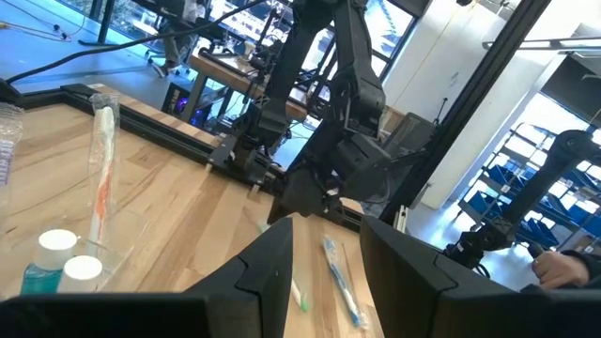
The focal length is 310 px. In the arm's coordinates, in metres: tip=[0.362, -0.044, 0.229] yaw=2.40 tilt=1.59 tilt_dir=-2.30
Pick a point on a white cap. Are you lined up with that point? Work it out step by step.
White cap: pixel (57, 240)
Going straight down, the gripper lands: below the image
Offset right in the image: about -0.138 m
Offset up in the image: about 0.091 m
Image right, in the arm's axes = (cos(yaw), sin(yaw)) = (cos(2.40), sin(2.40)) = (-0.737, 0.675)
Image up, in the arm's axes = (-sin(yaw), cos(yaw)) = (-0.675, -0.737)
Move = offset right * image right + offset up * image up = -0.138 * (-0.737, 0.675) + 0.091 * (-0.675, -0.737) = (0.040, -0.160) m
New position = tip + move = (0.362, -0.044) + (0.040, -0.160) = (0.402, -0.204) m
Distance to move = sqrt(0.040^2 + (-0.160)^2) = 0.165 m
Lined up (within 0.02 m)? 0.165 >= 0.02, so no
